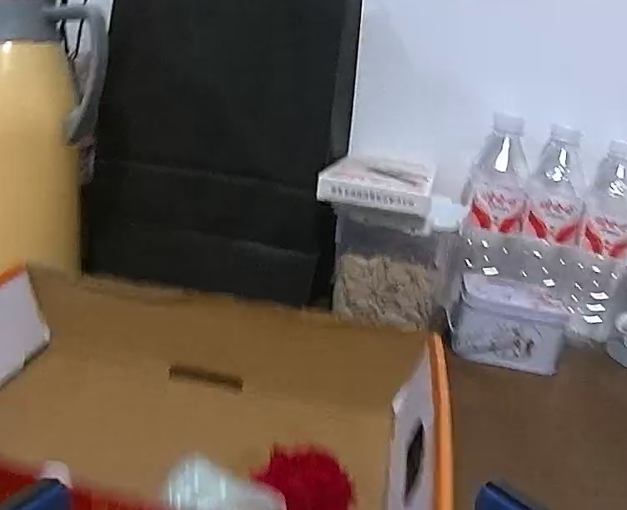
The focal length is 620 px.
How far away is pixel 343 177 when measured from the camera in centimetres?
54.4

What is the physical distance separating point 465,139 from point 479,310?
203 mm

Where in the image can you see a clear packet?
(224, 492)

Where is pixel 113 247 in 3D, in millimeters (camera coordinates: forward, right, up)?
(653, -216, 11)

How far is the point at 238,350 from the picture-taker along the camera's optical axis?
0.457 metres

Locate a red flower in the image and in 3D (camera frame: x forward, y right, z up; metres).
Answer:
(308, 488), at (0.332, -0.002, -0.131)

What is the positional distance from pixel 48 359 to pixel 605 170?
0.572 meters

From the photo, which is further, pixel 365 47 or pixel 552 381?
pixel 365 47

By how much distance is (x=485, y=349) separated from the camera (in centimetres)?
56.6

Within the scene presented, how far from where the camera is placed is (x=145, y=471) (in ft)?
1.161

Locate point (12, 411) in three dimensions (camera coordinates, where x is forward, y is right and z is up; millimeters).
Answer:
(387, -211, -105)

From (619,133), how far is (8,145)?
0.613 m

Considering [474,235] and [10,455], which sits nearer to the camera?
[10,455]

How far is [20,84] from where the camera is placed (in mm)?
491

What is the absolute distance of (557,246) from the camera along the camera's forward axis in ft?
2.007

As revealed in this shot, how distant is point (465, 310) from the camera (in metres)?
0.564

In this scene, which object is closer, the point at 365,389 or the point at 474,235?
the point at 365,389

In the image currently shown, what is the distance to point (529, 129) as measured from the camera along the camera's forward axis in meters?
0.639

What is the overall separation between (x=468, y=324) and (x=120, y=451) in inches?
13.37
